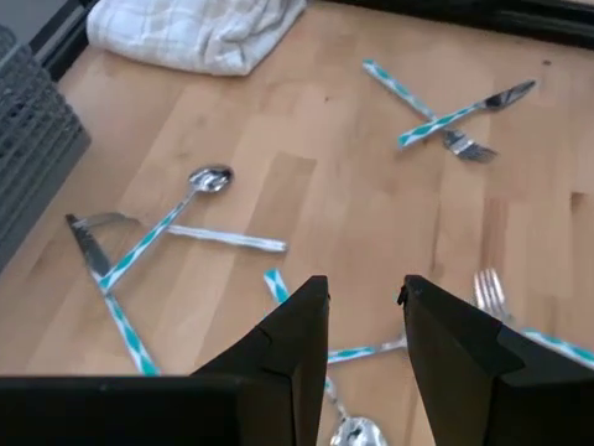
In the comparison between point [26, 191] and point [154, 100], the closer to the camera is point [26, 191].
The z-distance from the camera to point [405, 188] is 43.0 cm.
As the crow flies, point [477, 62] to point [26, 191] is 54.7 cm.
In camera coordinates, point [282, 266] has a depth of 39.4 cm.
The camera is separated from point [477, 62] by 51.8 cm.
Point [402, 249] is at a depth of 39.7 cm.
